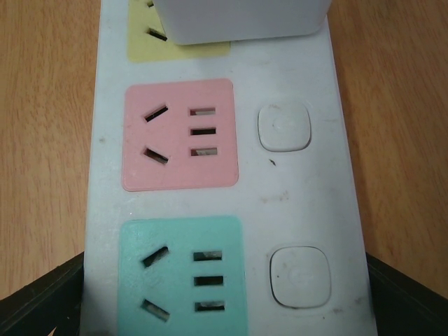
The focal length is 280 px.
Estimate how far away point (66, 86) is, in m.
0.123
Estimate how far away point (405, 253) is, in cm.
9.9
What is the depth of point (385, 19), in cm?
12.0
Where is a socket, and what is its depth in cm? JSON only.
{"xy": [183, 285], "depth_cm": 7.2}
